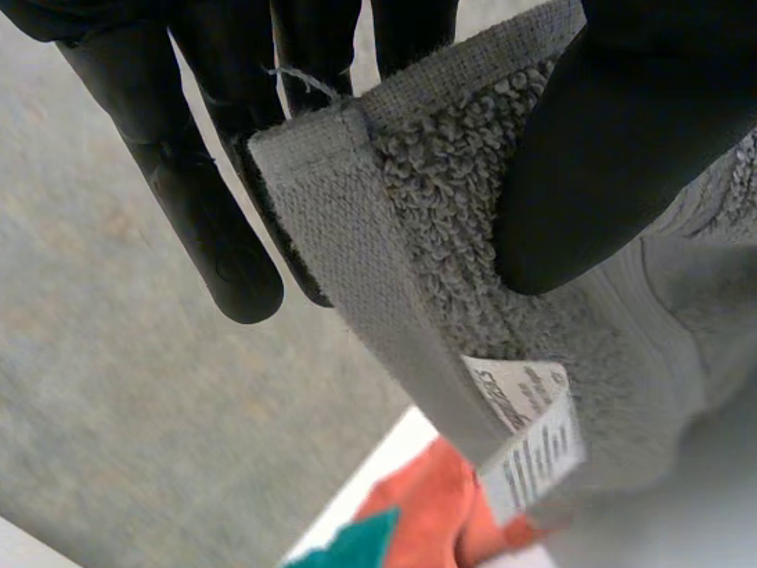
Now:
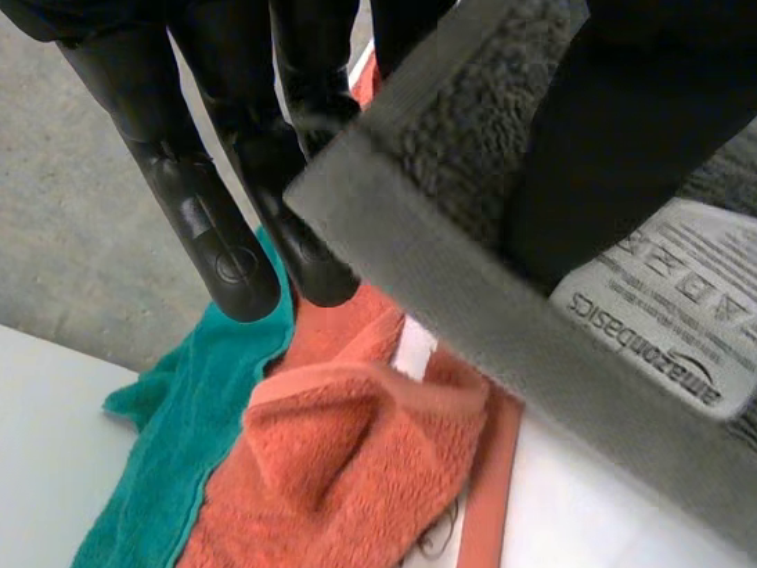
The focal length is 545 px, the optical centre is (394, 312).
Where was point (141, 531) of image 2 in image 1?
out of view
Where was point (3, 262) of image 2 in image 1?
[106, 509]
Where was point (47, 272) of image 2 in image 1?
[139, 522]
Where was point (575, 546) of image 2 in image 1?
out of view
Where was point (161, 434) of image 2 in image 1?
out of view
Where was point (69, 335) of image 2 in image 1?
out of view
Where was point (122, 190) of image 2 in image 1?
[224, 458]
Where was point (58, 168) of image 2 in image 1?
[180, 435]
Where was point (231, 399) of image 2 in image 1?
out of view
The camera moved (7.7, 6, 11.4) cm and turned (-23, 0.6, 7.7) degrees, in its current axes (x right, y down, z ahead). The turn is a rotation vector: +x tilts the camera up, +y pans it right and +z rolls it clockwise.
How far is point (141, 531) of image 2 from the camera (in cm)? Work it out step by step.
Match in image 1: out of view, so can't triangulate
Depth by eye ≈ 32.9 cm
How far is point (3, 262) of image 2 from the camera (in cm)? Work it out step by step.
Match in image 1: (106, 509)
Lens distortion: small
Without the rotation = (106, 509) rotated by (23, -0.6, -7.7) degrees = (132, 317)
Shift in x = 132 - 3 = 129 px
Pixels from centre = 132 - 394 = -262 px
Depth = (focal length * move right - pixels from centre * move ahead) / shift = (545 * 7.7 - (-262) * 11.4) / 129 = (4196.5 - (-2986.8)) / 129 = 7183.3 / 129 = 55.7 cm
